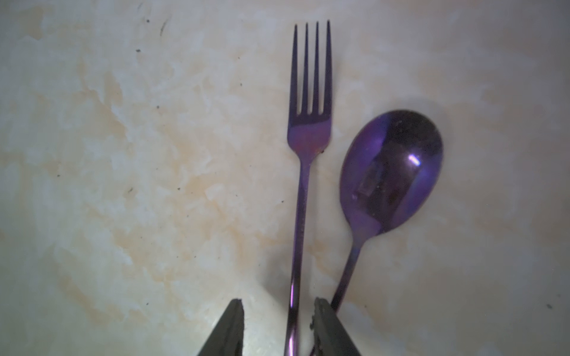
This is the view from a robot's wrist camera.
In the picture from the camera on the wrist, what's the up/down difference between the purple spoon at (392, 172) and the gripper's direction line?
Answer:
53 mm up
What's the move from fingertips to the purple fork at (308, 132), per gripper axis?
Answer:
9 mm right, 62 mm up and 45 mm forward
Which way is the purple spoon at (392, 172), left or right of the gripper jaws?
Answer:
right
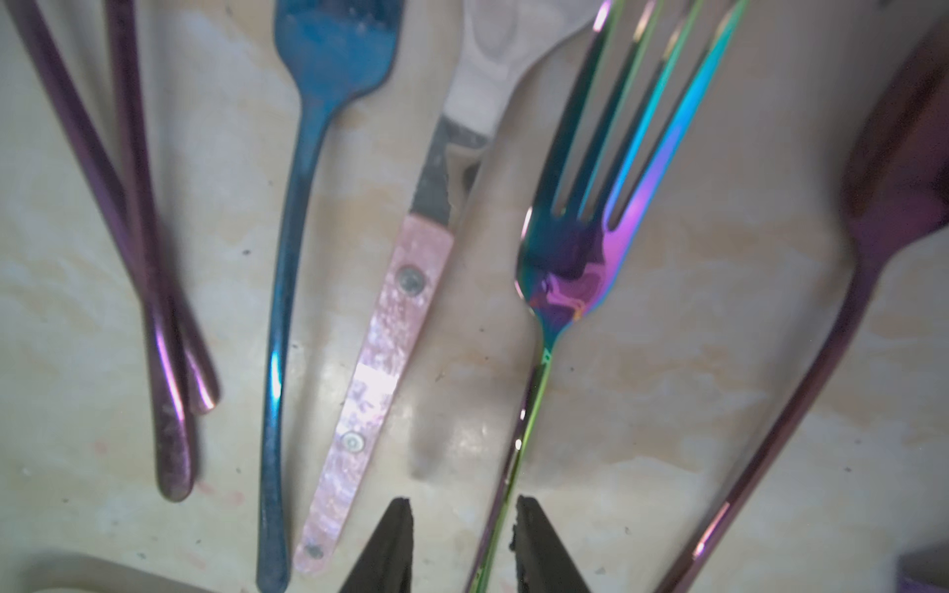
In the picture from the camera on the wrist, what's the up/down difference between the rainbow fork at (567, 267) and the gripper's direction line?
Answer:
59 mm up
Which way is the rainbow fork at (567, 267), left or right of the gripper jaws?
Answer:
right
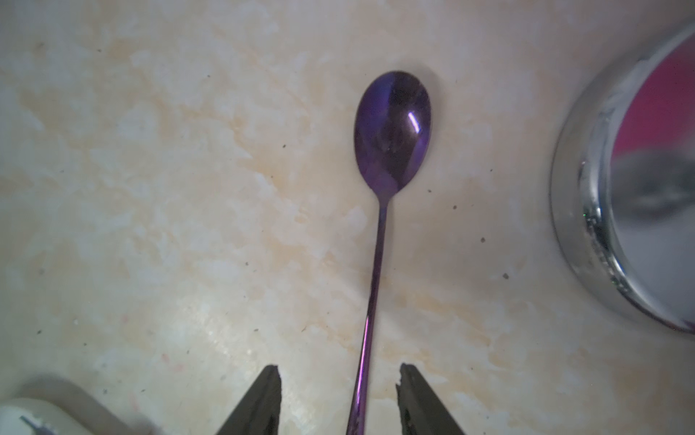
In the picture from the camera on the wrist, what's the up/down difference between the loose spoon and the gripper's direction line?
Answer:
72 mm up
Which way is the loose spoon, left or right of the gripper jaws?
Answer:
right
